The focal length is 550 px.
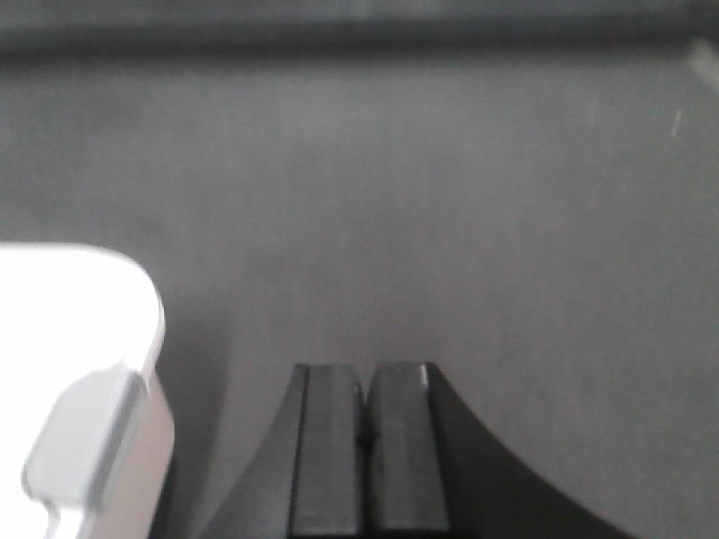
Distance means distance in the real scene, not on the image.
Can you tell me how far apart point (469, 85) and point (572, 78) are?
0.15 metres

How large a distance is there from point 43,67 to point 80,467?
0.79 meters

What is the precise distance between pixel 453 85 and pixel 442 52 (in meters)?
0.08

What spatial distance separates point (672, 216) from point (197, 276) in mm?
487

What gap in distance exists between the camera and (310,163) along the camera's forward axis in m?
0.67

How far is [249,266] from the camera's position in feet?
1.80

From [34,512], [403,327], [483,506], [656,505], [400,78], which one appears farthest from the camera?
[400,78]

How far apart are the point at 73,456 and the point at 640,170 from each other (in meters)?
0.63

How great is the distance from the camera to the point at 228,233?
1.923ft

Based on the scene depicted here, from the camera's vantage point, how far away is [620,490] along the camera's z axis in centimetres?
38.4

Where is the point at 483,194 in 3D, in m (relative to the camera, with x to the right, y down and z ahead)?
(0.139, -0.059, 0.620)

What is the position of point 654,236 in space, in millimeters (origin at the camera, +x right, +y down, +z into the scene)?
(295, -11, 563)

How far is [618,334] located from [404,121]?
38.2 cm

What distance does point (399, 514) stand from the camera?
7.6 cm

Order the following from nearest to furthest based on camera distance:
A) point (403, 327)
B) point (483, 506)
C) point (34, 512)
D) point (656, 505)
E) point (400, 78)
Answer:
point (483, 506) < point (34, 512) < point (656, 505) < point (403, 327) < point (400, 78)

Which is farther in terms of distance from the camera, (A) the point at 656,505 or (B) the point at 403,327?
(B) the point at 403,327

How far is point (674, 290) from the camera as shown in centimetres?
51.2

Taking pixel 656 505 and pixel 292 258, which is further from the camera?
pixel 292 258

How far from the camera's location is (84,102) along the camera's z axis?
2.564 feet

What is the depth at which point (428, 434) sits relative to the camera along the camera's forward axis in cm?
9.1

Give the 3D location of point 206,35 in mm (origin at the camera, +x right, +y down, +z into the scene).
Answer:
(-223, -312, 826)

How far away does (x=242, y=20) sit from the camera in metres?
0.82
